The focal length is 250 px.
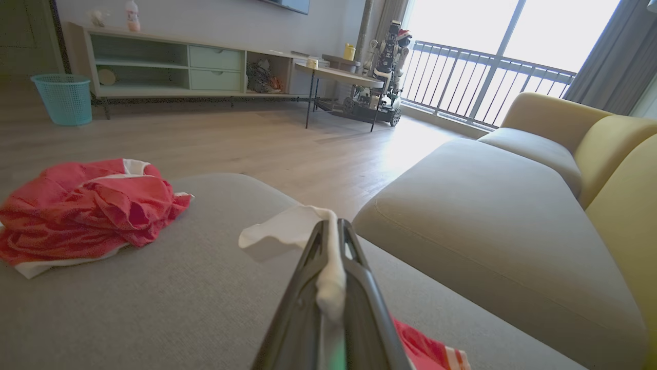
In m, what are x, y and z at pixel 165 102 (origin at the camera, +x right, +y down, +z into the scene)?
(-1.279, -0.630, 1.958)

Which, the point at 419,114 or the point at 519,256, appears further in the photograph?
the point at 419,114

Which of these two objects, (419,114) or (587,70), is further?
(419,114)

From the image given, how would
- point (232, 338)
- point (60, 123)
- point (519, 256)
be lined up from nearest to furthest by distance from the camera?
point (232, 338) → point (519, 256) → point (60, 123)

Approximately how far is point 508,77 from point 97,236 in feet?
10.337

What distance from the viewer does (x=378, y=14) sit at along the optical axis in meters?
2.771

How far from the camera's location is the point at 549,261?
475 millimetres

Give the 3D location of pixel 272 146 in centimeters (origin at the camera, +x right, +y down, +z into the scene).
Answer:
(-34.6, -22.8, 157.2)

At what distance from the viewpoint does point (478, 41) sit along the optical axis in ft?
8.295

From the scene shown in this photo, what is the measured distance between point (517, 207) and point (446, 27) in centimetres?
277.1

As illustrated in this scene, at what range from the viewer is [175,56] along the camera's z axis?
5.495 feet

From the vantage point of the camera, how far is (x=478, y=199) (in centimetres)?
65.5

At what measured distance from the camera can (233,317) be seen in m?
0.247

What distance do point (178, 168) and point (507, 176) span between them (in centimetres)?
132.9

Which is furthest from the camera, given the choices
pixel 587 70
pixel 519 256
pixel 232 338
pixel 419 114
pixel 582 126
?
pixel 419 114

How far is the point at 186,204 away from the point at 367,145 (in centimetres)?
161.1

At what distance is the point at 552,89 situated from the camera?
224.1 centimetres

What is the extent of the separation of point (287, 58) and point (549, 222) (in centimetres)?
206.4

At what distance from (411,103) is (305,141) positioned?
189.0 centimetres

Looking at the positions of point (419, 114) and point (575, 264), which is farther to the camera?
point (419, 114)

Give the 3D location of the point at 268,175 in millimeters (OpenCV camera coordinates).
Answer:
(-289, -36, 1233)

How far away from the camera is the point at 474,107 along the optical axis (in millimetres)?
2663

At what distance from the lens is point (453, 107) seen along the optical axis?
2796 mm
